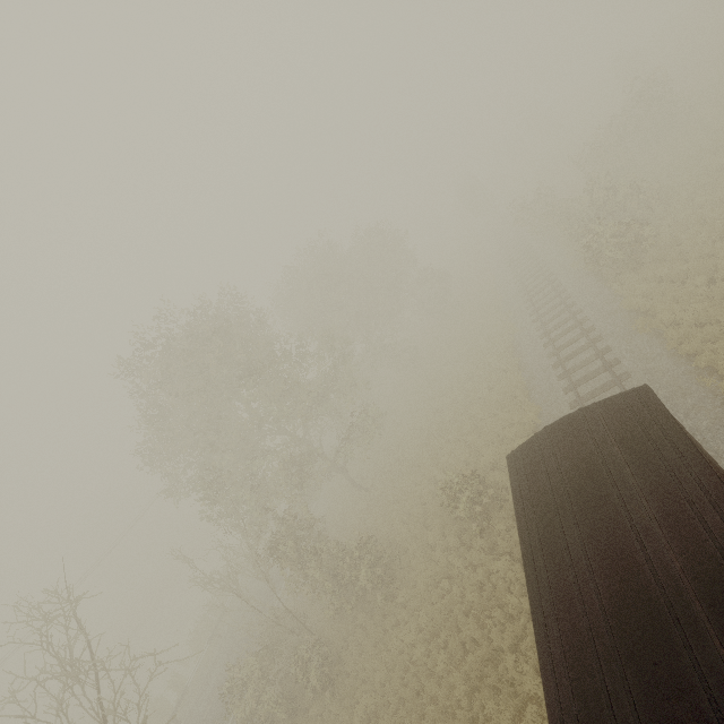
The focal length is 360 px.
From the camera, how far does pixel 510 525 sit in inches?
567

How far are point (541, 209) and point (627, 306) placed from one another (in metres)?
14.6

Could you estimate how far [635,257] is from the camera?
1928 centimetres

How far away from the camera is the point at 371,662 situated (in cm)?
1507

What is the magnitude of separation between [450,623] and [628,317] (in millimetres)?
14985

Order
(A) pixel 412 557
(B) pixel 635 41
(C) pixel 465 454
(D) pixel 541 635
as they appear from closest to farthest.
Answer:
(D) pixel 541 635 → (A) pixel 412 557 → (C) pixel 465 454 → (B) pixel 635 41

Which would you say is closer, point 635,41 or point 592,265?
point 592,265

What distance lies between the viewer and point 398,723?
40.3 feet

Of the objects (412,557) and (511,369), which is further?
(511,369)

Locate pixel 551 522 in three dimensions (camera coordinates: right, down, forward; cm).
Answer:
(363, 306, 693)

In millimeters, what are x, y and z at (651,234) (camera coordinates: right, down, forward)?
(14434, -6356, 18078)

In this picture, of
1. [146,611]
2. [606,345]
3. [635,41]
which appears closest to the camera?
[606,345]

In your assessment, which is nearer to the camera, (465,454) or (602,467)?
(602,467)

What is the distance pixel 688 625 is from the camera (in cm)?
451

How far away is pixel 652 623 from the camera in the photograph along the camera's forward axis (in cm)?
476

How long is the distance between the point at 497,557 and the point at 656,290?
537 inches

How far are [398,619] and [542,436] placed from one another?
12.0 metres

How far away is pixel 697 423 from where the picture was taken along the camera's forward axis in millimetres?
11094
